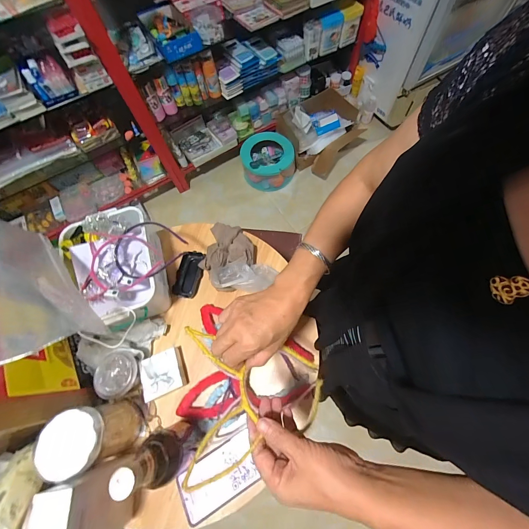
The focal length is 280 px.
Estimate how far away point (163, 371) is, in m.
0.545
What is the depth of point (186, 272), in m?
0.653
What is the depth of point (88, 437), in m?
0.428
